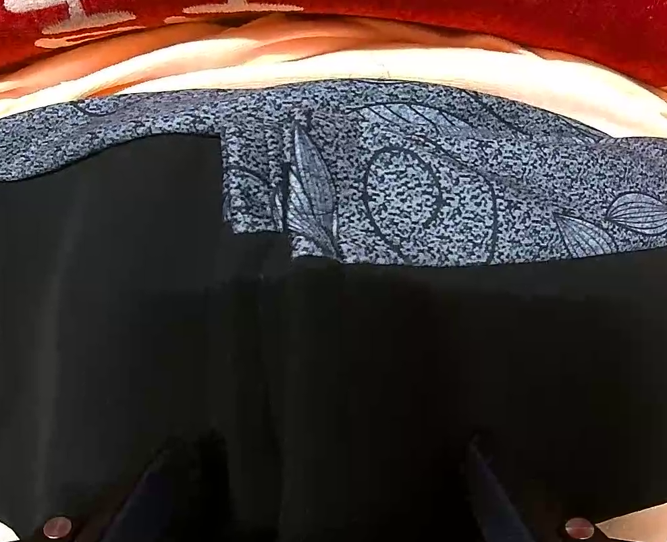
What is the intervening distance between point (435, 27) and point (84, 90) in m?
0.17

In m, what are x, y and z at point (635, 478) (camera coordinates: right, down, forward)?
(0.109, 0.068, 0.106)

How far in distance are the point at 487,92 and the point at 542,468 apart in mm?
158

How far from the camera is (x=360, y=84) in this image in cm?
15.1

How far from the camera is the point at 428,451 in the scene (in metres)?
0.11

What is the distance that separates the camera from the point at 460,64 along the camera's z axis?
172 mm

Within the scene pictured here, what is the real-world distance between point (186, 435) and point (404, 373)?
0.219ft

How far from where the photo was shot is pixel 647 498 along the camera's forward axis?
4.04 inches

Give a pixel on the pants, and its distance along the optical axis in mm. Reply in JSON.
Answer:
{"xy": [246, 356], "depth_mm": 119}

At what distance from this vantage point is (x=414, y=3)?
0.492 feet

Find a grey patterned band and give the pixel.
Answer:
[416, 180]

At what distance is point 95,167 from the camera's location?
14.1cm

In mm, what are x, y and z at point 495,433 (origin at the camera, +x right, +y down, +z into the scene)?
(49, 48, 112)

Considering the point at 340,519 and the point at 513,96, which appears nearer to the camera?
the point at 340,519

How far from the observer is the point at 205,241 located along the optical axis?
5.24 inches

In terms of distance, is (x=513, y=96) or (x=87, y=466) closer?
(x=87, y=466)

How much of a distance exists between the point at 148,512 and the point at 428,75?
0.632ft

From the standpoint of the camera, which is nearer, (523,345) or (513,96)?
(523,345)

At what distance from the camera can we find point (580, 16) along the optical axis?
0.14 meters
